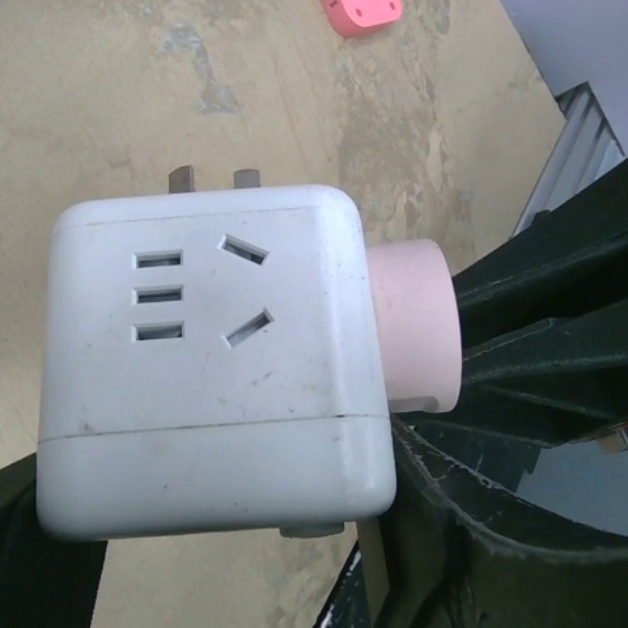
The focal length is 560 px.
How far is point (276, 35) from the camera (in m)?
0.362
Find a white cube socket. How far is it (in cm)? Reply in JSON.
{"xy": [213, 425], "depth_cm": 8.4}
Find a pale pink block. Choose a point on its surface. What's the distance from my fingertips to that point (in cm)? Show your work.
Where the fingertips would meet: pixel (243, 411), depth ~ 14.8 cm
Pale pink block: pixel (410, 274), depth ~ 10.6 cm
Forward = object depth - fingertip depth = 10.6 - 14.8 = -4.2 cm
Right of the fingertips ~ 3.4 cm
Down from the fingertips ~ -3.3 cm
Total distance = sqrt(forward**2 + right**2 + down**2) = sqrt((-4.2)**2 + 3.4**2 + (-3.3)**2) = 6.3 cm
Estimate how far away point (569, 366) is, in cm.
13.7
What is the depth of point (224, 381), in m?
0.086
